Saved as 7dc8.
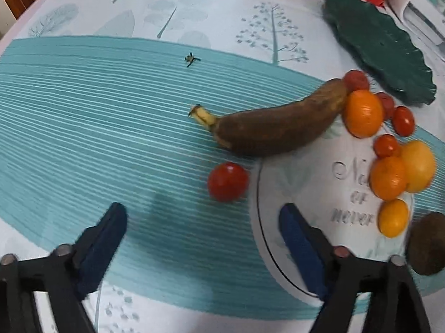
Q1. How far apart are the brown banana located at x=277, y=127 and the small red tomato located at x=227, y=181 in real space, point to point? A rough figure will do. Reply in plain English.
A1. The distance is about 5 cm.

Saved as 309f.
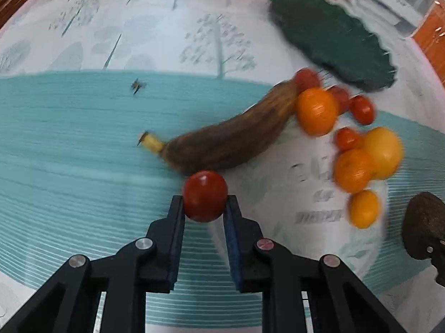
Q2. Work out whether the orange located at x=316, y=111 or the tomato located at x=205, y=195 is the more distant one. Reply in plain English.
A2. Probably the orange.

